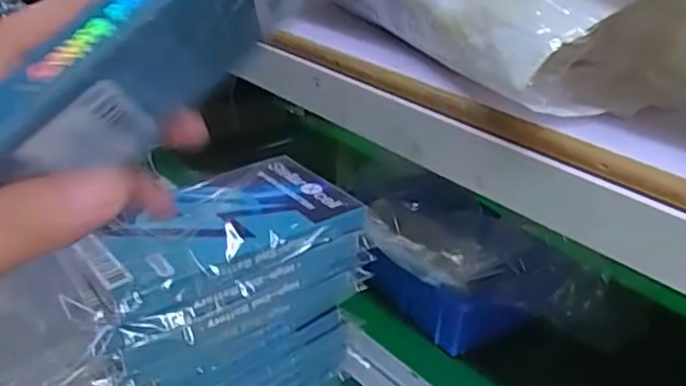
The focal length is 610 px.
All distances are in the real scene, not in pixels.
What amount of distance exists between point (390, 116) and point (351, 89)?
0.041 m

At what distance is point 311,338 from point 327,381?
48 millimetres

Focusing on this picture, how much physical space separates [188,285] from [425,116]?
0.205 meters

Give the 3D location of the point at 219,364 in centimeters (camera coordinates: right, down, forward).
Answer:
(-6.2, 8.6, 30.7)

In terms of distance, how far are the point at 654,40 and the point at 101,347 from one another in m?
0.383

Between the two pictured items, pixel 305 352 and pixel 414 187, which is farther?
pixel 414 187

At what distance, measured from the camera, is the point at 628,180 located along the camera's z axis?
30.8cm

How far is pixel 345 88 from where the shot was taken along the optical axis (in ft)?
1.489

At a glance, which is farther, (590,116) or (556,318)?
(556,318)

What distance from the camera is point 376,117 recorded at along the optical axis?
43.8 centimetres

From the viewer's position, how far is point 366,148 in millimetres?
465

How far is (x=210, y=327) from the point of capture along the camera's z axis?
283 millimetres

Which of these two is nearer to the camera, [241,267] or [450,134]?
[241,267]

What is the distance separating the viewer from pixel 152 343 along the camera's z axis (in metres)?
0.263

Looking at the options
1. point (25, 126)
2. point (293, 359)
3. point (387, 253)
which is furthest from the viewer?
point (387, 253)

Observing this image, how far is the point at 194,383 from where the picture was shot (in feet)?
0.981

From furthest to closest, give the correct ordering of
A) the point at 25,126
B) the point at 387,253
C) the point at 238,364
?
the point at 387,253 > the point at 238,364 > the point at 25,126

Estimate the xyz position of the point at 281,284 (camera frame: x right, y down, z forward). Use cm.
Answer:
(-3.1, 4.6, 30.4)

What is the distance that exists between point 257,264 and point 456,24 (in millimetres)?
187

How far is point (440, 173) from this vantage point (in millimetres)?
405

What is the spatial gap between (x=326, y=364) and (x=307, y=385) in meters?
0.018

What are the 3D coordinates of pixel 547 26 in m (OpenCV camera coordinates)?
(0.103, -0.084, 0.306)

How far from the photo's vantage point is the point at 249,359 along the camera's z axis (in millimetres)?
327
